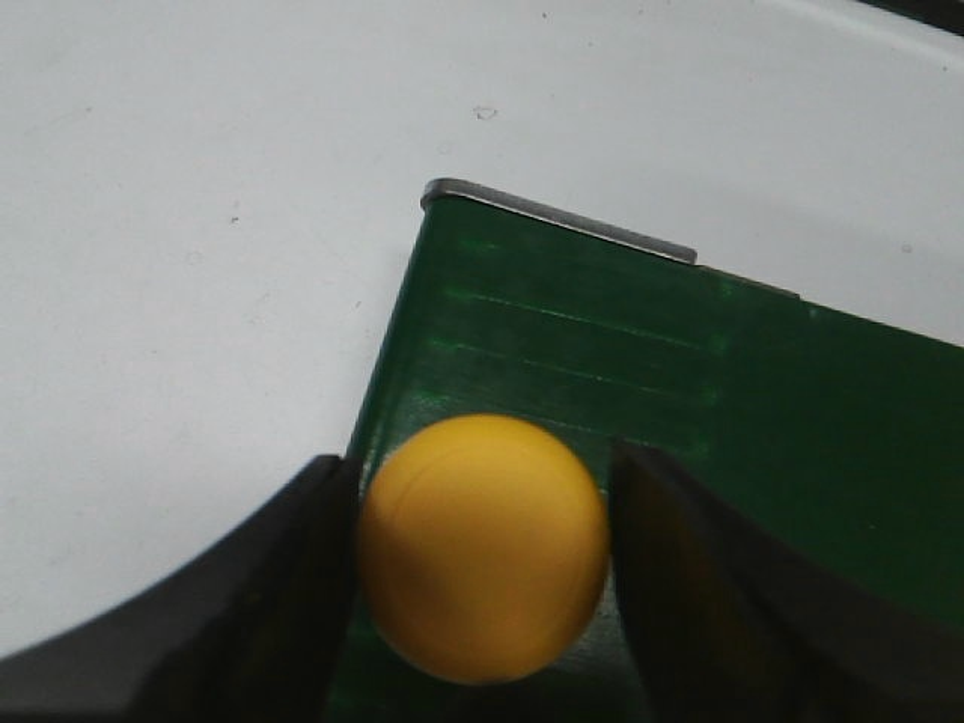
how wide the yellow button seen at 484,530 is?
[a] 80 mm
[b] 38 mm
Answer:
b
What's the camera depth reading for the yellow button seen at 484,530?
[a] 69 mm
[b] 43 mm
[c] 110 mm
Answer:
c
